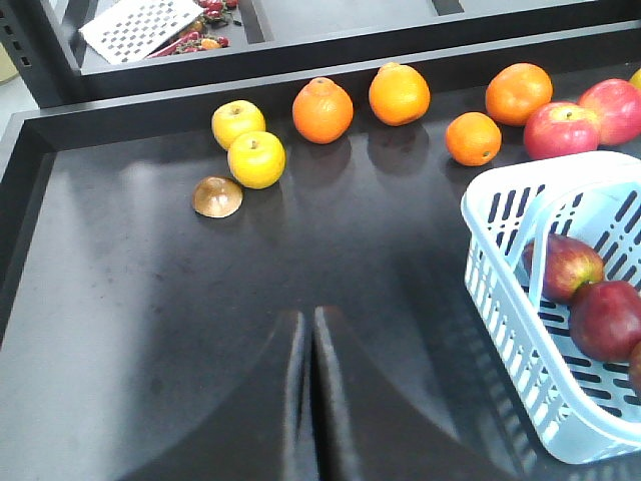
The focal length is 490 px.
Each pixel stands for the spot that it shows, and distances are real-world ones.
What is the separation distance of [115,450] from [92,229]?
12.17 inches

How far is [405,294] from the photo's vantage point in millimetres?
588

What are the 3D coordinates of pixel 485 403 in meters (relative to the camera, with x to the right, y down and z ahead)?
(0.175, 0.182, 0.498)

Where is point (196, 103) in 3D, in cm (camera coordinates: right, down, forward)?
(-17.8, -18.5, 78.5)

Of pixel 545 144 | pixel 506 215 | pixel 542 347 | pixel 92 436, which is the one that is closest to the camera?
pixel 542 347

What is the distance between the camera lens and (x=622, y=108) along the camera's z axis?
664 mm

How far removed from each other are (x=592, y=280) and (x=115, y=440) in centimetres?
51.1

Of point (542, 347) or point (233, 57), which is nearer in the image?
point (542, 347)

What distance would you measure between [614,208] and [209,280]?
465 millimetres

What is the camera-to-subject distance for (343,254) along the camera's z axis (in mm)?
632

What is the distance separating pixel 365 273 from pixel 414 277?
0.059 meters

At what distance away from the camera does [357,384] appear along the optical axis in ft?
0.267

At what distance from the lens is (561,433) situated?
1.390ft

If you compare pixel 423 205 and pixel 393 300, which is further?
pixel 423 205

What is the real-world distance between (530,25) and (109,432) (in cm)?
91.0

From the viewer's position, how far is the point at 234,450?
2.51 inches

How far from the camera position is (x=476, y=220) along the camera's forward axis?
464mm

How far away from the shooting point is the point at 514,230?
1.850 ft

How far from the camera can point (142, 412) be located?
1.681 ft

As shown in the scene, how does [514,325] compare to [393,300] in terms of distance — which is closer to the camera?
[514,325]

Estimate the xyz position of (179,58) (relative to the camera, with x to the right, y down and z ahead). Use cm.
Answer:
(-21.9, -27.4, 84.1)

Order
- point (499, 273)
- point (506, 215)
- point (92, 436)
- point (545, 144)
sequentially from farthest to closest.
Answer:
point (545, 144)
point (506, 215)
point (92, 436)
point (499, 273)

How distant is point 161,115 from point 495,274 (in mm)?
573
